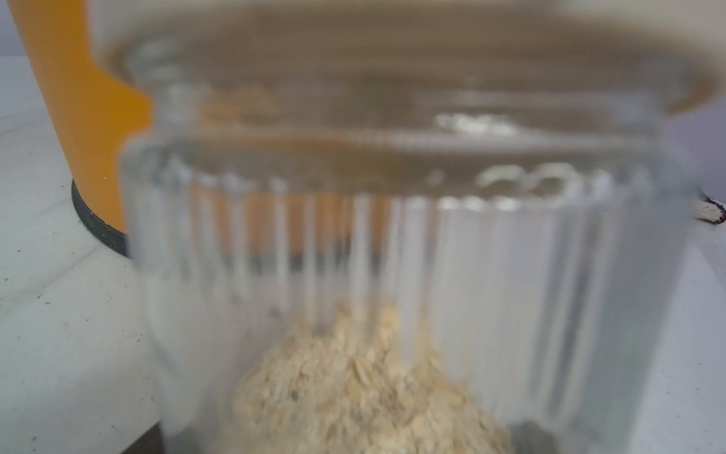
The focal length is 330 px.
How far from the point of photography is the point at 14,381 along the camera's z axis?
4.92 inches

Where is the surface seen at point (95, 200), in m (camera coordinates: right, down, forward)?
(-0.145, -0.013, 0.178)

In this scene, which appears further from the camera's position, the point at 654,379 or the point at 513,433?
the point at 654,379

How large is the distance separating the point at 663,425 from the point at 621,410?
2.0cm

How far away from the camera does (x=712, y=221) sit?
34.8 cm

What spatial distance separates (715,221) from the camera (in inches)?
13.73

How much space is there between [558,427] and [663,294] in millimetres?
163

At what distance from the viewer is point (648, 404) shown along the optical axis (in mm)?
171

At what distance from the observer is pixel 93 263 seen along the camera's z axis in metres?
0.175

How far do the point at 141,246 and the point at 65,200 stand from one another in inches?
3.60

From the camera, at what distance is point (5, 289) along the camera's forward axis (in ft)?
0.505

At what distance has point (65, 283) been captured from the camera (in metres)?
0.162

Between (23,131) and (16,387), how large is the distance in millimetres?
228

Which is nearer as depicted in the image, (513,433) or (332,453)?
(332,453)

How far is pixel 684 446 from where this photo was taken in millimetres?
156

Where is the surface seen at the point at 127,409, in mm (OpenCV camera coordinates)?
(-93, 67, 125)

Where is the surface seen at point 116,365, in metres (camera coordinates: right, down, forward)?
(-0.105, 0.055, 0.137)

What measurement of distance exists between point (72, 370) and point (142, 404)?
0.034m

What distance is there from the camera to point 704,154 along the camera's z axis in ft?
1.438

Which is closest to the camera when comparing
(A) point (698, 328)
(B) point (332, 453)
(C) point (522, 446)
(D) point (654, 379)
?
(B) point (332, 453)

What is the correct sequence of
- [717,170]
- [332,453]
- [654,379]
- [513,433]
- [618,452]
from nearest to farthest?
[332,453] < [513,433] < [618,452] < [654,379] < [717,170]

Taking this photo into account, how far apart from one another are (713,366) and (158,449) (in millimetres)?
285

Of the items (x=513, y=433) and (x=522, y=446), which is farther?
(x=513, y=433)
